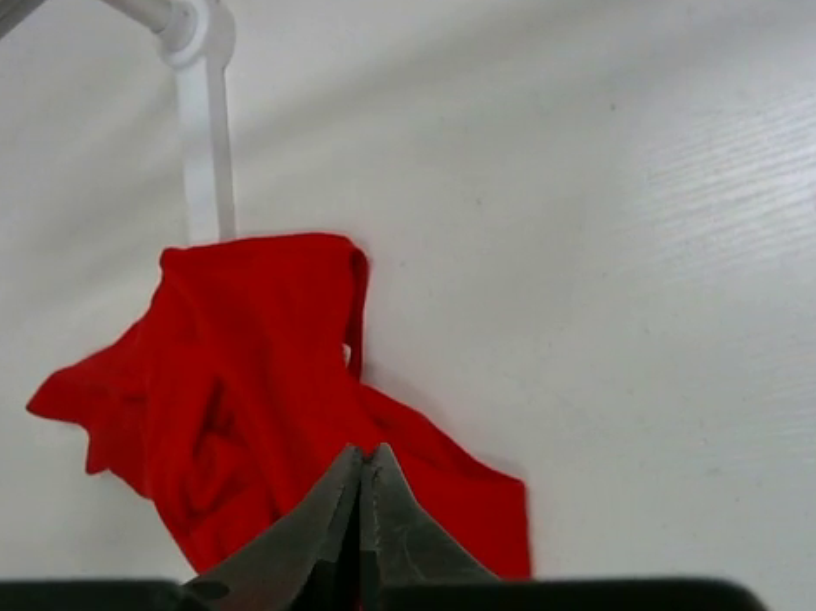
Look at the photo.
Along the gripper's pointing direction, how far is the fingertip plane from the cloth @ (231, 396), in centimeters? 18.3
How big is the sideways gap from the hand to the cloth @ (231, 396), and which way, in centimeters? Count right as positive. -9.4
